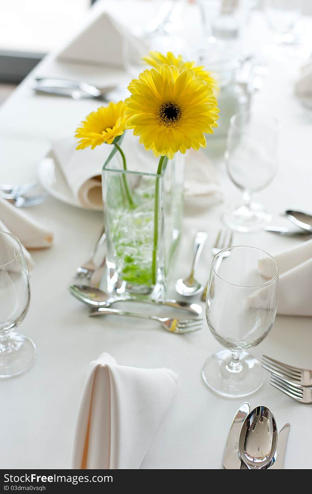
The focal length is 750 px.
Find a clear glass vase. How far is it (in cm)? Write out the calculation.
Pixel: (141, 220)
Endpoints: (135, 138), (137, 295)
Apparent span = sqrt((137 - 135)**2 + (295 - 138)**2) = 157 px
Actual span ~ 19.4 cm
Distance from the camera = focal length * actual span / apparent span = 750 * 19.4 / 157 = 92.7 cm
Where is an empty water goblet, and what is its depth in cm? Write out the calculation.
Pixel: (239, 317)
Endpoints: (230, 395), (248, 247)
Apparent span = sqrt((248 - 230)**2 + (395 - 247)**2) = 149 px
Actual span ~ 16.1 cm
Distance from the camera = focal length * actual span / apparent span = 750 * 16.1 / 149 = 81.0 cm
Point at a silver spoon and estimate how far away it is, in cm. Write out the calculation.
Pixel: (109, 300)
Endpoints: (70, 291), (200, 308)
Apparent span = sqrt((200 - 70)**2 + (308 - 291)**2) = 131 px
Actual span ~ 16.3 cm
Distance from the camera = focal length * actual span / apparent span = 750 * 16.3 / 131 = 93.3 cm
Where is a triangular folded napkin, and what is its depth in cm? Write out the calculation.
Pixel: (119, 413)
Endpoints: (88, 468), (146, 369)
Apparent span = sqrt((146 - 88)**2 + (468 - 369)**2) = 115 px
Actual span ~ 11.6 cm
Distance from the camera = focal length * actual span / apparent span = 750 * 11.6 / 115 = 75.7 cm
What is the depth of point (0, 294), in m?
0.82
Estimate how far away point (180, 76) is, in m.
0.76
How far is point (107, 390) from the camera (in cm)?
76.2
